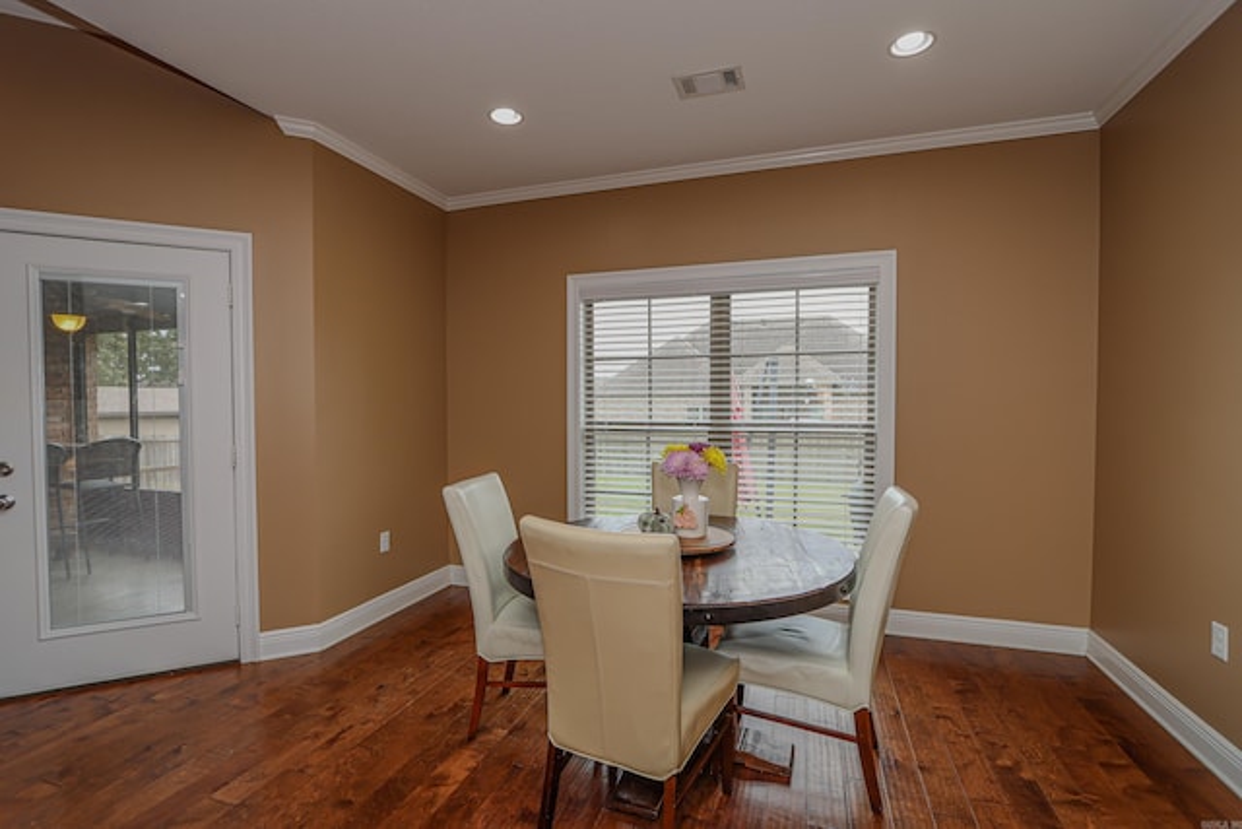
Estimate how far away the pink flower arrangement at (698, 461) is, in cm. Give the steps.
Endpoints: (660, 461), (727, 461)
Physical span ~ 26.3 cm
Apparent span = 727 - 660 = 67 px
Focal length ~ 590 px
Distance = focal length * physical span / apparent span = 590 * 26.3 / 67 = 231.6 cm
